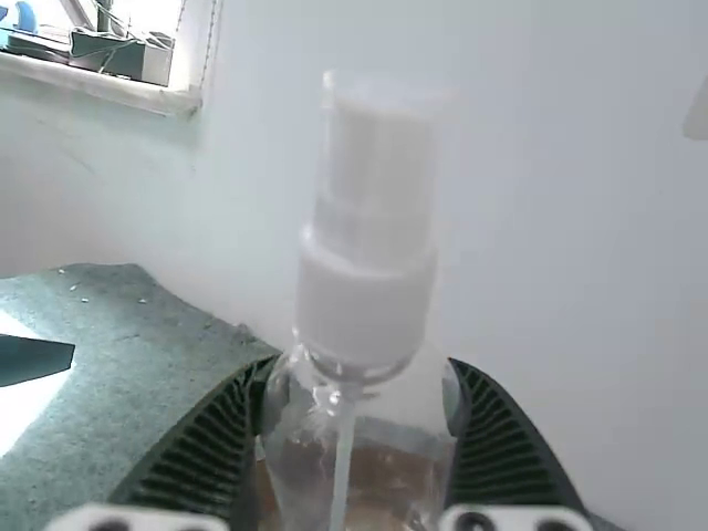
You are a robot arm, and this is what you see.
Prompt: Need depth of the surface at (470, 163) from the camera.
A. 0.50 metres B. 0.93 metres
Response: A

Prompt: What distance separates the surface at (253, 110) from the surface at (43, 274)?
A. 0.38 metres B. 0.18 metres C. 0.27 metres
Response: A

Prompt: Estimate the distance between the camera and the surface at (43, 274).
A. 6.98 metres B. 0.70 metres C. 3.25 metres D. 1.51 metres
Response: B

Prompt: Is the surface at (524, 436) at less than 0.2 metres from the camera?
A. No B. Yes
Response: B

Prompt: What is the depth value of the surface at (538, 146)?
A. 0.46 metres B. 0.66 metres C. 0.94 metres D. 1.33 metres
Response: A

